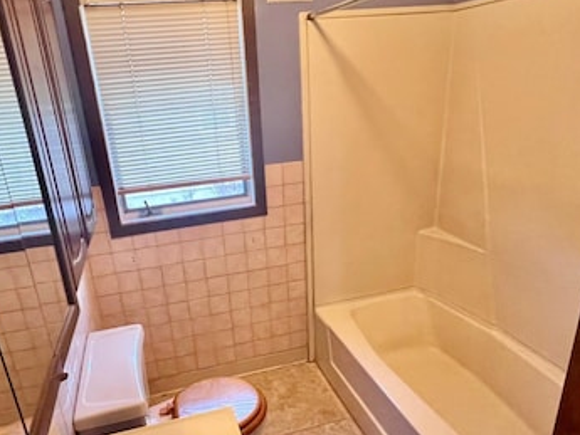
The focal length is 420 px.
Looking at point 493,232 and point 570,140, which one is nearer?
point 570,140

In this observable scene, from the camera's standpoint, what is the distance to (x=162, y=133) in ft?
6.46

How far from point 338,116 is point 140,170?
3.32ft

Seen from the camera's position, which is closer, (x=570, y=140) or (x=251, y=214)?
(x=570, y=140)

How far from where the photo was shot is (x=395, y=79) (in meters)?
2.20

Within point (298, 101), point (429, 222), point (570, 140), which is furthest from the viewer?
point (429, 222)

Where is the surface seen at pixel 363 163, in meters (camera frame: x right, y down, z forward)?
(0.37, -0.27, 2.28)

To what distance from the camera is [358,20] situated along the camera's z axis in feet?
6.75

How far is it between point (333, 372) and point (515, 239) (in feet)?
3.65

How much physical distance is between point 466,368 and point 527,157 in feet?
3.64

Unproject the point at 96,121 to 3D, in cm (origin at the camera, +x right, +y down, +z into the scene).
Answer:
(-87, -42, 183)

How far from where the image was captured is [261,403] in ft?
5.42

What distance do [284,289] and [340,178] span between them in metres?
0.69

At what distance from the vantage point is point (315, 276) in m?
2.35

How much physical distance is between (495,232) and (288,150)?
3.54 feet

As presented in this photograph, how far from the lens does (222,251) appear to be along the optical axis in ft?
7.14

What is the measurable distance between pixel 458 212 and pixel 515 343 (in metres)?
0.71

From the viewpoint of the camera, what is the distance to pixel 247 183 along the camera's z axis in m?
2.18

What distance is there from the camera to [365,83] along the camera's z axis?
7.07ft

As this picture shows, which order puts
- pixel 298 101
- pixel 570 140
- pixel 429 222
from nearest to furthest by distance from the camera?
pixel 570 140 < pixel 298 101 < pixel 429 222

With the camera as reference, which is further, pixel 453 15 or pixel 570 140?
pixel 453 15

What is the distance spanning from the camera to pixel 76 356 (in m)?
1.34

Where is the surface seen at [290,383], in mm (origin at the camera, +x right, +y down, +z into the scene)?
(-10, 963, 2344)
